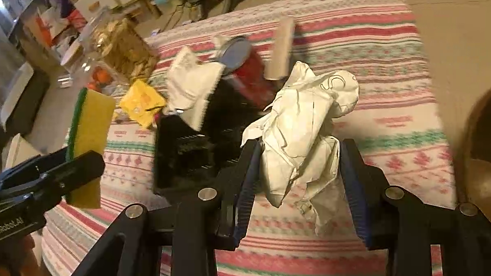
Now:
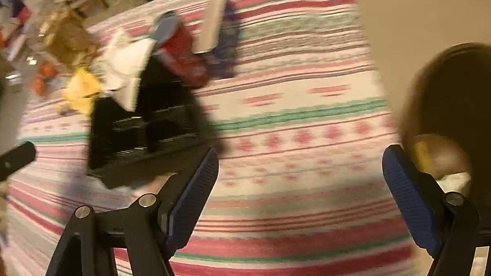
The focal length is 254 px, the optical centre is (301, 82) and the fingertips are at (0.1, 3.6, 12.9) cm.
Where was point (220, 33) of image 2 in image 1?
[290, 59]
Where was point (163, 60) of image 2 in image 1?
[234, 85]
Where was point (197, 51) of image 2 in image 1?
[267, 78]
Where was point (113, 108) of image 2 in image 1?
[178, 126]
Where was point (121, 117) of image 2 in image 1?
[186, 134]
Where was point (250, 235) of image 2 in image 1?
[308, 254]
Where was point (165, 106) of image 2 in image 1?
[232, 126]
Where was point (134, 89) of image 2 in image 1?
[202, 111]
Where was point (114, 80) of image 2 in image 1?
[181, 100]
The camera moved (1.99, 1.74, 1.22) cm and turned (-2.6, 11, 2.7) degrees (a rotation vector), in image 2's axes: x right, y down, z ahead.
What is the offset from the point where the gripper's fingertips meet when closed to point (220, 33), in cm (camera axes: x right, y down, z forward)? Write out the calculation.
Same point in image 1: (290, 59)
Lens distortion: too large to triangulate
Depth by eye: about 24.9 cm
Right of the camera: about -8.3 cm
Down from the camera: about -5.1 cm
Offset = (right, down, depth) - fingertips = (-8.3, -5.1, 24.9) - (0.1, 3.6, 12.9) = (-8.4, -8.7, 12.0) cm
Between the fingers? no
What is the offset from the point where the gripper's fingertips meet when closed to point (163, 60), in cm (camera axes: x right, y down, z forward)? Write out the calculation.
Same point in image 1: (234, 85)
Lens distortion: too large to triangulate
Depth by eye: about 22.2 cm
Right of the camera: about -13.5 cm
Down from the camera: about -2.1 cm
Offset = (right, down, depth) - fingertips = (-13.5, -2.1, 22.2) - (0.1, 3.6, 12.9) = (-13.6, -5.7, 9.3) cm
Between the fingers? no
